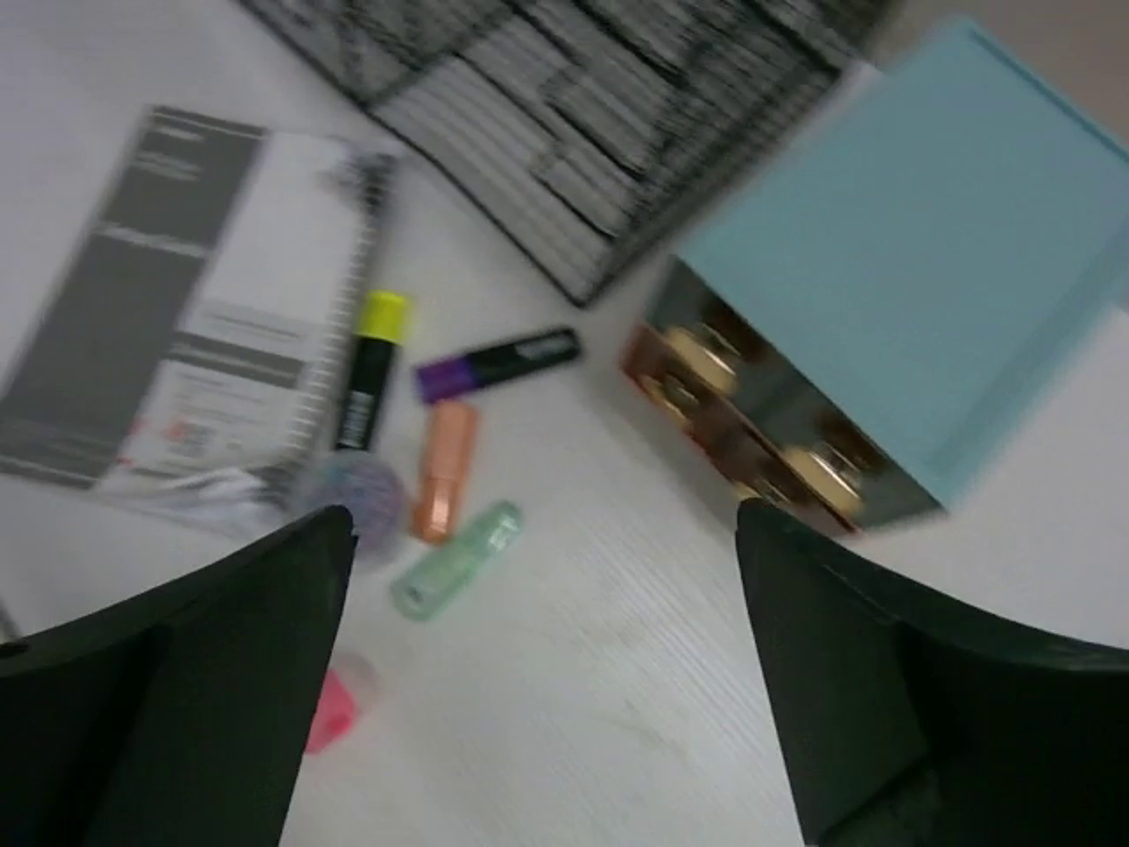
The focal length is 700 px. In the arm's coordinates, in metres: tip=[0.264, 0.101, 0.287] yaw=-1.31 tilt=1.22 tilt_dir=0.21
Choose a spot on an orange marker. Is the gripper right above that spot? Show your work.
Orange marker: pixel (445, 468)
Going straight down, the gripper lands at: (500, 617)
Gap right in the image ≈ -0.034 m
Gap up in the image ≈ 0.083 m
Image right, in the arm's axes = (cos(yaw), sin(yaw)) = (cos(-1.31), sin(-1.31)) = (0.258, -0.966)
Image up, in the arm's axes = (-sin(yaw), cos(yaw)) = (0.966, 0.258)
Move = gap right × image right + gap up × image up = -0.034 × (0.258, -0.966) + 0.083 × (0.966, 0.258) = (0.071, 0.054) m
Goal = tip + move = (0.264, 0.101) + (0.071, 0.054) = (0.335, 0.155) m
Distance to move = √(0.071² + 0.054²) = 0.089 m
Lined up (within 0.02 m)? 0.089 ≥ 0.02, so no
